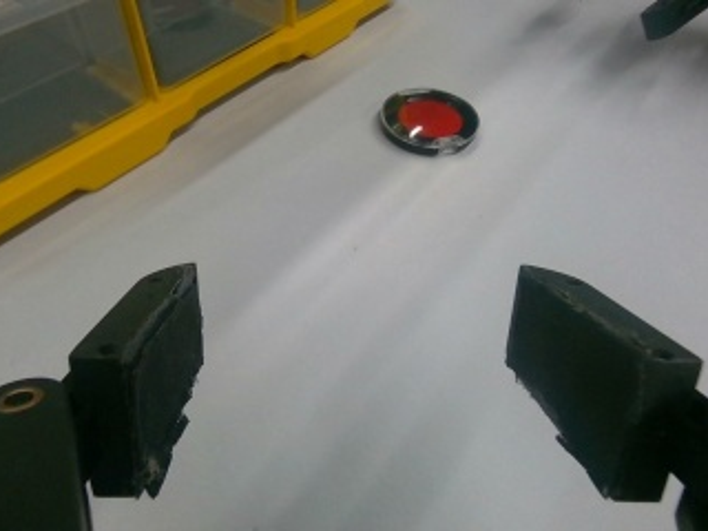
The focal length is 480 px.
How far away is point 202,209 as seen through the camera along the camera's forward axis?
0.254 m

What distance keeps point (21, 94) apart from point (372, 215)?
0.181m

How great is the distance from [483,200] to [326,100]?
0.420 feet

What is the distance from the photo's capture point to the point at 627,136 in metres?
0.323

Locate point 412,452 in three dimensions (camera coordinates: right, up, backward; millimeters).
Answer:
(22, -71, -185)

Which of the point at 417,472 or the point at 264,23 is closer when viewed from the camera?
the point at 417,472

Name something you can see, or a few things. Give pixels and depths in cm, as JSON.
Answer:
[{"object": "disc", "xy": [430, 120], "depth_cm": 30.4}]

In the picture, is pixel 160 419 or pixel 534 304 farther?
pixel 534 304

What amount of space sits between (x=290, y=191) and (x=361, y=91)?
0.111 meters

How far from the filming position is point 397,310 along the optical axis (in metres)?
0.224

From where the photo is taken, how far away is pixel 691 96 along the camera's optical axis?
0.359m

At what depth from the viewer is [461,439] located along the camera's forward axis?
0.623ft

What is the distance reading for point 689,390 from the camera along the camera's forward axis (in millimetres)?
71

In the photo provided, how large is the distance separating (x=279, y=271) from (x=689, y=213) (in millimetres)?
229

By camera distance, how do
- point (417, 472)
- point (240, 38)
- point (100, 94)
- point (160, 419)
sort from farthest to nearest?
point (240, 38) → point (100, 94) → point (417, 472) → point (160, 419)

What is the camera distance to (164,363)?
0.077 metres

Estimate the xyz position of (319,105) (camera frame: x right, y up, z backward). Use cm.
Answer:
(-2.4, 10.8, -32.1)

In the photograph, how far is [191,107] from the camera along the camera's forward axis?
28.4 centimetres
